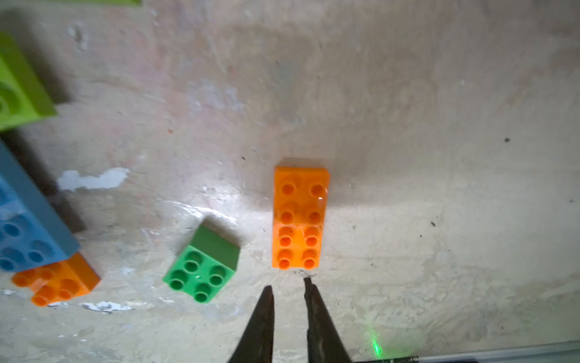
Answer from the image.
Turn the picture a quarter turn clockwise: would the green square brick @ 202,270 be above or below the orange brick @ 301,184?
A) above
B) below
A) above
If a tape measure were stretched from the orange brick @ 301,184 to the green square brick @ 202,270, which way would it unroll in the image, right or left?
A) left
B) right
A) left
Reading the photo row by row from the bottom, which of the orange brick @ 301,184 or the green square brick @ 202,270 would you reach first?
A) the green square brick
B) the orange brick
A) the green square brick
